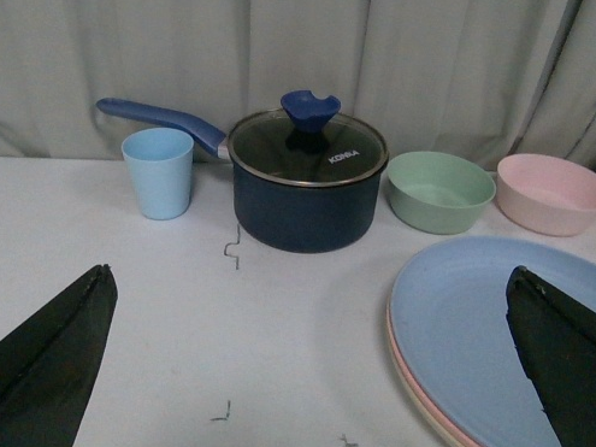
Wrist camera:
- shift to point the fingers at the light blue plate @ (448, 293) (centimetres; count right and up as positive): (+16.8, -25.1)
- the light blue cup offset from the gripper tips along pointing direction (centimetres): 35.8
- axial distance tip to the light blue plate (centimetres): 24.7
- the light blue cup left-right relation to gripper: left
